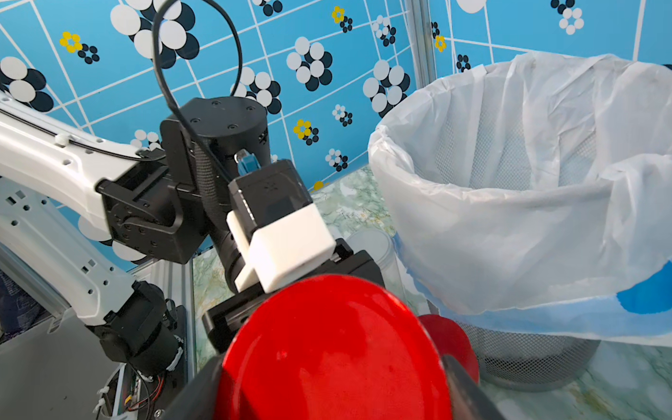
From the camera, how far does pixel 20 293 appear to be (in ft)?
2.03

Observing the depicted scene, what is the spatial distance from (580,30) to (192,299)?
2.593 ft

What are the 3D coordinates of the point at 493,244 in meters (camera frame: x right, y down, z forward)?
(0.108, 0.022, 0.229)

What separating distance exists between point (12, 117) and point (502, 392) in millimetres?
547

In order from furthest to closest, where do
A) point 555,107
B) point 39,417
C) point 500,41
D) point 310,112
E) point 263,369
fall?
point 310,112 > point 500,41 > point 39,417 > point 555,107 > point 263,369

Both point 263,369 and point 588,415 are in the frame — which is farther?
point 588,415

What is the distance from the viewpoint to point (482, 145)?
0.40 meters

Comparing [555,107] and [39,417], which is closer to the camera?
[555,107]

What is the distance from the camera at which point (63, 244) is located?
0.37m

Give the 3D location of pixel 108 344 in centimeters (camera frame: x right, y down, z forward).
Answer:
(-31.0, 17.0, 42.9)

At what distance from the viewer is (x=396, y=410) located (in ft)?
0.25

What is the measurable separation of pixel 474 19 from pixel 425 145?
445 mm

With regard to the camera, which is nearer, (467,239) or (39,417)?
(467,239)

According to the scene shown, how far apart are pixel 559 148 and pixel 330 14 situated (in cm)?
54.0

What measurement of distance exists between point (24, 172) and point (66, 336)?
1.691ft

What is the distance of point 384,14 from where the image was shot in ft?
2.44

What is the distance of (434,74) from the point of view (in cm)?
83.1

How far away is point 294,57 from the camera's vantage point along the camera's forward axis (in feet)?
2.29

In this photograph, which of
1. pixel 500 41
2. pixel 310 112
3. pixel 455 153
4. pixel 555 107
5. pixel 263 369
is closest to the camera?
pixel 263 369

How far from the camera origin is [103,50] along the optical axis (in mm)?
549

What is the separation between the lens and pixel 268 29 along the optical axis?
65.0 centimetres

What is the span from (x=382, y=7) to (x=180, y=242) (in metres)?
0.71

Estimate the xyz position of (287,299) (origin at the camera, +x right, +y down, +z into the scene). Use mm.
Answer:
(-13, 22, 87)
